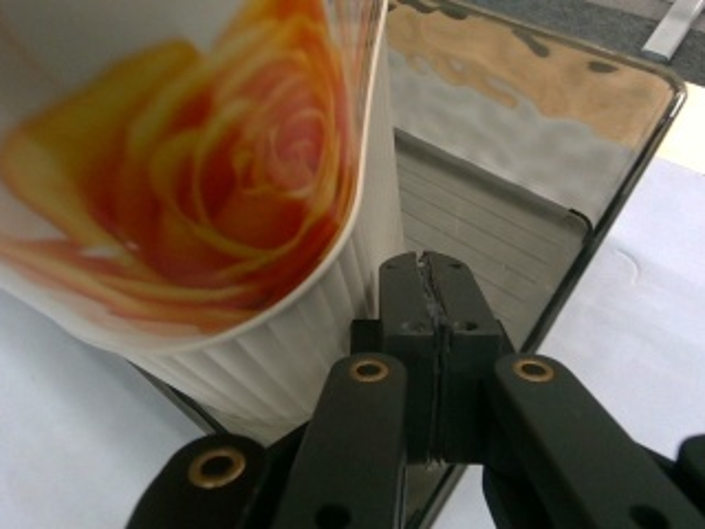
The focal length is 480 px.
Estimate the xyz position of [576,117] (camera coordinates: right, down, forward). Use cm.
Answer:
(8.0, -5.3, 16.7)

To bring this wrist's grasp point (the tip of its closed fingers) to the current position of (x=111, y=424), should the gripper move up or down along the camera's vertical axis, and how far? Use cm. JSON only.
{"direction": "down", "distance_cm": 5.4}

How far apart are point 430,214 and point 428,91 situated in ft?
0.174

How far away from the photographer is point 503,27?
158mm

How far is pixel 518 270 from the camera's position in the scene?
193 mm

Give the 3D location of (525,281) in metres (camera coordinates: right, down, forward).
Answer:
(0.070, 0.007, 0.190)

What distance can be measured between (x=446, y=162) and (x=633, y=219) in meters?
0.085

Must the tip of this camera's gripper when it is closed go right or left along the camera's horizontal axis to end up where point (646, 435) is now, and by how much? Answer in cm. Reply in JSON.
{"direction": "right", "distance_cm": 8.5}

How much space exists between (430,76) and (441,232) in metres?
0.065

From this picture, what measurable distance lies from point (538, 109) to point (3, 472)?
23.9cm

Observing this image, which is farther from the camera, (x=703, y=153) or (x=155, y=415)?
(x=703, y=153)

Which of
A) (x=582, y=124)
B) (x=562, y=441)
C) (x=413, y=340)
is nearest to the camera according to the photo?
(x=562, y=441)

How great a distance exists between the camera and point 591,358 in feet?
0.563

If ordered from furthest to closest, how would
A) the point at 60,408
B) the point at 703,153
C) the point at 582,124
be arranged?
the point at 703,153 > the point at 60,408 > the point at 582,124

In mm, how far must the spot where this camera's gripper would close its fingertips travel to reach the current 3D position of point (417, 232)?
98

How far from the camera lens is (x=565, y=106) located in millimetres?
167

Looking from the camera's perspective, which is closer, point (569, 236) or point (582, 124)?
point (582, 124)

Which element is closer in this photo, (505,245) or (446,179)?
(505,245)

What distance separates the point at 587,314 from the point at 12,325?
9.42 inches

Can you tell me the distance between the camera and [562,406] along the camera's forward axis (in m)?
0.061

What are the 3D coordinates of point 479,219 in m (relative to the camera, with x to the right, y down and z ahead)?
(0.056, -0.020, 0.207)

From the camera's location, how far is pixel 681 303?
177 millimetres

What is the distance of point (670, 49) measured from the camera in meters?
1.093

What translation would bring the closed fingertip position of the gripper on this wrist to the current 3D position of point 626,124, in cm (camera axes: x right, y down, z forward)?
(7.7, -5.3, 4.3)

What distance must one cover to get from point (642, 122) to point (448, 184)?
0.085 metres

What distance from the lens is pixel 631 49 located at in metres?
1.155

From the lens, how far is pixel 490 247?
0.654 ft
